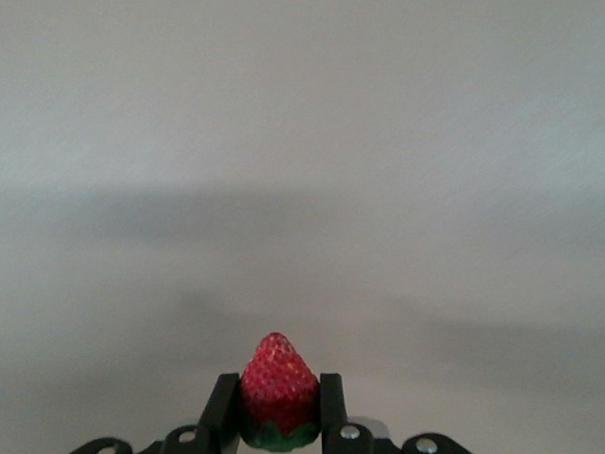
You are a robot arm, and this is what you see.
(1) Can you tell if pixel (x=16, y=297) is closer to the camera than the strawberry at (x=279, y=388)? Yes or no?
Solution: No
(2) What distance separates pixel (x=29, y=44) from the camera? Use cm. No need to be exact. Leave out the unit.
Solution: 26
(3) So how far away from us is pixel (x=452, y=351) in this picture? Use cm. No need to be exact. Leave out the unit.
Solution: 25
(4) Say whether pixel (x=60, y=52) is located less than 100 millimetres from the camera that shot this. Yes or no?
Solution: No
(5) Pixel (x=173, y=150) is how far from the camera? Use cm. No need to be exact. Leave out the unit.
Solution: 26
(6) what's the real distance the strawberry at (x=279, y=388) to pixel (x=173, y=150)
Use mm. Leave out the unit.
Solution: 163
